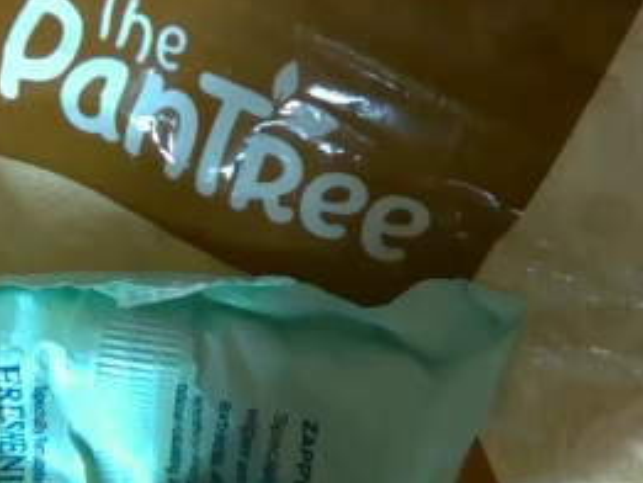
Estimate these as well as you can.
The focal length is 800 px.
The camera's distance to the spot at pixel x=496, y=161 comes out to 3.4 in.
From where the picture was taken, the spot at pixel x=582, y=430 is about 3.7 in away.
The spot at pixel x=45, y=439 is at a depth of 3.4 in.
The spot at pixel x=52, y=50 has a depth from the camera of 3.6 in.
The camera's distance to the spot at pixel x=511, y=183 comes out to 3.4 in.
The range from the camera to the spot at pixel x=553, y=163 is 3.4 in.
From the viewpoint of this photo, the spot at pixel x=341, y=33 is 3.3 in away.
